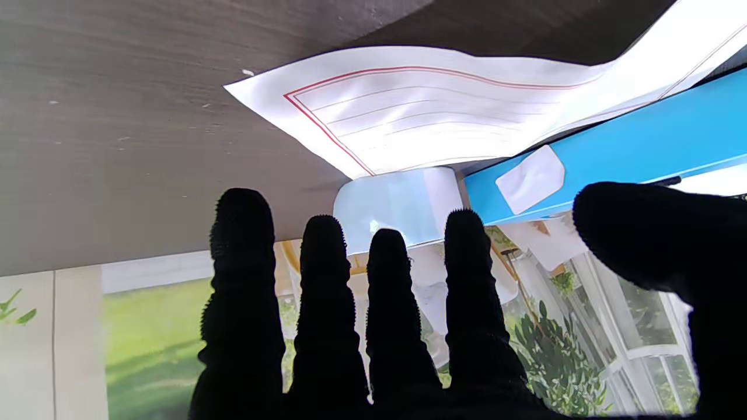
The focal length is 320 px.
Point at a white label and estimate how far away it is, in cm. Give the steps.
Location: (530, 180)
Endpoints: (521, 162), (544, 199)
Apparent size = √((544 − 521)² + (199 − 162)²) = 44 px
Actual size ≈ 4.1 cm
Distance from the camera = focal length × actual size ÷ apparent size = 320 × 4.1 ÷ 44 = 29.8 cm
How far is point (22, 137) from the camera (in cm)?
11.6
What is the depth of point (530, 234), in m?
0.853
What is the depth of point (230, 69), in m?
0.109
